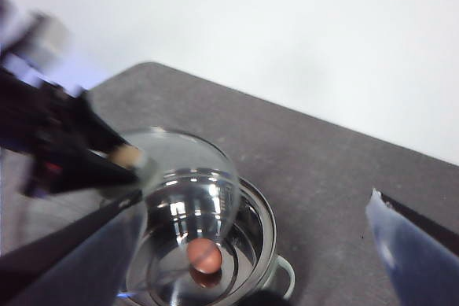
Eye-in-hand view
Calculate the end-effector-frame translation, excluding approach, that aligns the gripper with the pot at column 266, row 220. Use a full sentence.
The lateral and vertical move bringing the gripper in line with the pot at column 266, row 220 is 12mm right and 222mm down.
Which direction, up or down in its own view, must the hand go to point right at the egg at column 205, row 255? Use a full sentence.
To line up on the egg at column 205, row 255, the camera view shows the gripper should go down.
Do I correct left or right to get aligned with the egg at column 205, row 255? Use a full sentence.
The egg at column 205, row 255 is positioned to the gripper's left.
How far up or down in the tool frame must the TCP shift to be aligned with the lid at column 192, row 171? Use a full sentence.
The up/down offset of the lid at column 192, row 171 from the tool axis, in the gripper's frame, is 184mm down.
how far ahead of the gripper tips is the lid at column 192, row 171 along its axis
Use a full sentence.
Along the tool axis, the lid at column 192, row 171 sits beyond the tool tip by 371mm.
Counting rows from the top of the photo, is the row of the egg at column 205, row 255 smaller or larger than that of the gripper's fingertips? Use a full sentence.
The row number is larger for the egg at column 205, row 255.
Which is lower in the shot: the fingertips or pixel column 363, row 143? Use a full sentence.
The fingertips are lower in the shot.
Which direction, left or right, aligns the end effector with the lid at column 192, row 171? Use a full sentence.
To grasp the lid at column 192, row 171, the jaws have to slide left.
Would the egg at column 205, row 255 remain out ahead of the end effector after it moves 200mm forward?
Yes
